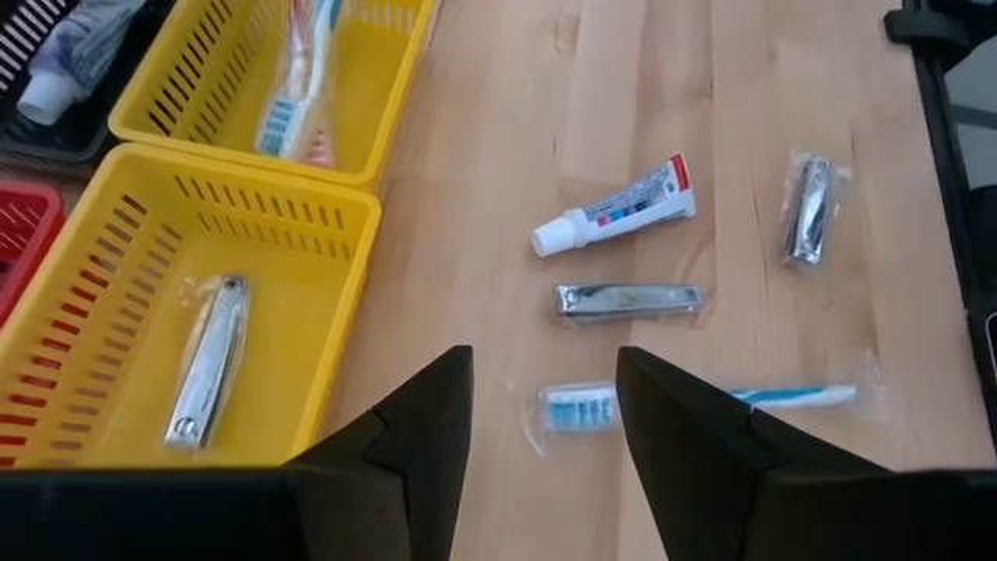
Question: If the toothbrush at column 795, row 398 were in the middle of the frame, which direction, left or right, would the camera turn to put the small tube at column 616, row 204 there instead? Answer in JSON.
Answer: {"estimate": "left"}

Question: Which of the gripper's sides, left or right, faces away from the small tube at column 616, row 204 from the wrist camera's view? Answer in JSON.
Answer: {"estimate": "left"}

